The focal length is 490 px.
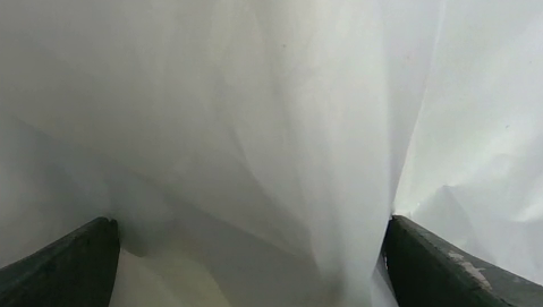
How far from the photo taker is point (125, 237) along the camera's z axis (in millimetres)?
134

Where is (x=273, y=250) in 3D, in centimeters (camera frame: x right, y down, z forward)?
(0.0, 2.4, 11.8)

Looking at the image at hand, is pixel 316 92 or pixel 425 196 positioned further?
pixel 425 196

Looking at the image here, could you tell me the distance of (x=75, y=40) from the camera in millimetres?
120

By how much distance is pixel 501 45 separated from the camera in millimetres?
164

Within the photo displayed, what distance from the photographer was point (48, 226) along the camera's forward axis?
0.130 meters

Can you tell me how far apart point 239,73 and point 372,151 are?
3.8 cm

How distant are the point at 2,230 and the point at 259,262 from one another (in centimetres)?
6.8

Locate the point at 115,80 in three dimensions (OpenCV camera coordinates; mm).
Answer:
(-39, -18, 120)

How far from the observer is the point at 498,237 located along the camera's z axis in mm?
158

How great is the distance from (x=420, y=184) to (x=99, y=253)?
0.094 m

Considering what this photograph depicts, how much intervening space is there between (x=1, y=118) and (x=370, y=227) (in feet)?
0.321

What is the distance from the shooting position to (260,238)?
11.8cm

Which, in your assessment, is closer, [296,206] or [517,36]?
[296,206]

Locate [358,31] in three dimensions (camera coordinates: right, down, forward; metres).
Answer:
(0.021, -0.029, 0.119)

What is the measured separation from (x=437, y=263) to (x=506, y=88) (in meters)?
0.084

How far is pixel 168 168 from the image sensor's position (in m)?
0.121

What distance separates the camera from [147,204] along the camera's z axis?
0.126m

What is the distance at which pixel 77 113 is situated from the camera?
12.2 cm

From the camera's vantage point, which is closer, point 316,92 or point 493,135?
point 316,92

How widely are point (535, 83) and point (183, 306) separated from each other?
13.5cm
